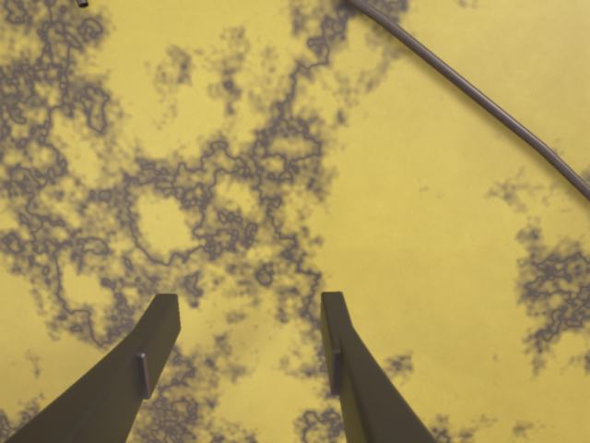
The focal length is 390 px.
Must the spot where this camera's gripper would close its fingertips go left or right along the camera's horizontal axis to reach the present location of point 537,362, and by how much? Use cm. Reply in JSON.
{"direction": "right", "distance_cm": 10.0}

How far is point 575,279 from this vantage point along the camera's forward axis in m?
0.13

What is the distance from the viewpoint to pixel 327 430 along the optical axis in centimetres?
15.0

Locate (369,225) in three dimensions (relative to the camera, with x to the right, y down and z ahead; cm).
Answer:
(2.5, 0.1, 13.4)

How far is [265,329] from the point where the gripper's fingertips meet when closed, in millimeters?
33

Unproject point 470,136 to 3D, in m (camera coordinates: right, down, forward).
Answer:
(0.057, -0.028, 0.126)

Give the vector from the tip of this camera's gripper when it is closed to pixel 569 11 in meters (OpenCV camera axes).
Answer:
(0.096, -0.089, 0.005)

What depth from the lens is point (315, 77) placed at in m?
0.12

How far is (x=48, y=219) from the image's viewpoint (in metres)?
0.14

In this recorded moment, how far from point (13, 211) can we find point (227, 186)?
0.257 ft

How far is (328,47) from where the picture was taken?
12.3 cm

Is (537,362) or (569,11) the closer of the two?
(569,11)

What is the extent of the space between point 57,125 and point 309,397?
0.433ft

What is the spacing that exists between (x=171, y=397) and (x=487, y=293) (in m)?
0.12

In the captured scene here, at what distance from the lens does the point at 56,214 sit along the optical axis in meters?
0.14

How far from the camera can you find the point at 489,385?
143 millimetres

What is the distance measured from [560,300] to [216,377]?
12.7 cm

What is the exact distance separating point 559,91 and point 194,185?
12.1 centimetres

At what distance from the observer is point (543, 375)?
14.1cm

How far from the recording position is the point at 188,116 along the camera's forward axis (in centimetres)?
13.0

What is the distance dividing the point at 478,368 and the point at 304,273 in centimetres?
7.2

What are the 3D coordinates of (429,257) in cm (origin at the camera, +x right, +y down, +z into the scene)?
(4.6, 1.3, 13.5)
